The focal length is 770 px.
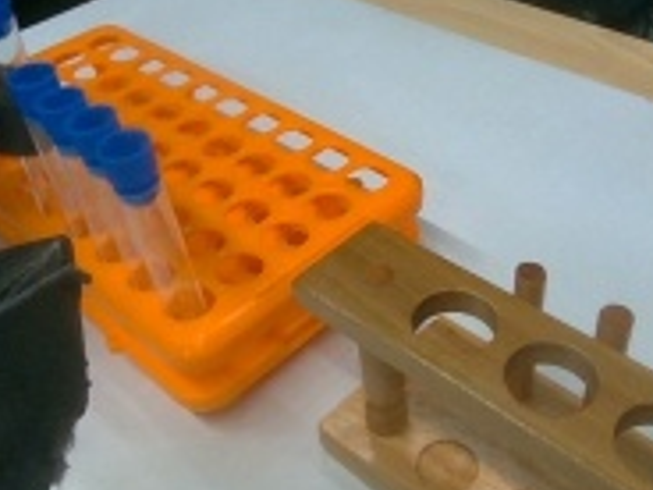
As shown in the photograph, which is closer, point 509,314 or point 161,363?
point 509,314

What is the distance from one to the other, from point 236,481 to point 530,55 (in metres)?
0.355

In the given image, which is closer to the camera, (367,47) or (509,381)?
(509,381)

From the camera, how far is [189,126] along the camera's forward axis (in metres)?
0.364

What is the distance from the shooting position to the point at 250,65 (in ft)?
1.621

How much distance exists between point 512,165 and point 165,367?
0.205m

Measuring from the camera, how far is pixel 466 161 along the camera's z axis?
395 millimetres

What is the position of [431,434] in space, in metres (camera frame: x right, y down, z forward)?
(0.036, 0.064, 0.259)

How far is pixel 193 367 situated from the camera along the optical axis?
260 mm

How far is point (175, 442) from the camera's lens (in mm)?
288

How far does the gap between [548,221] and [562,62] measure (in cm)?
18.8

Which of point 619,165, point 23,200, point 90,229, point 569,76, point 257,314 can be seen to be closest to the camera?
point 257,314

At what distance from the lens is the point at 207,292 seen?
277 mm

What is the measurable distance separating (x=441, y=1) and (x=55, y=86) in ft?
1.264

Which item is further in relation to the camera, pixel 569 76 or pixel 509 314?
pixel 569 76

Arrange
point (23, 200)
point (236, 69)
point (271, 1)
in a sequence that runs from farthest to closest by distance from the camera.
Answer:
point (271, 1) → point (236, 69) → point (23, 200)

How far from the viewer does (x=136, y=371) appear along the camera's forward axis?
315mm

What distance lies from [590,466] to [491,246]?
18.6 cm

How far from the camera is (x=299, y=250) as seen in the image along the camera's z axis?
0.285m

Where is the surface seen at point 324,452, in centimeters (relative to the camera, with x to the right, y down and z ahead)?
(0.0, 7.4, 27.7)

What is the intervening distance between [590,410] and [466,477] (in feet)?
0.264

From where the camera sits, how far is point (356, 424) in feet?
0.872

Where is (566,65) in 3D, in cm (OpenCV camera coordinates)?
(15.8, -11.8, 49.4)
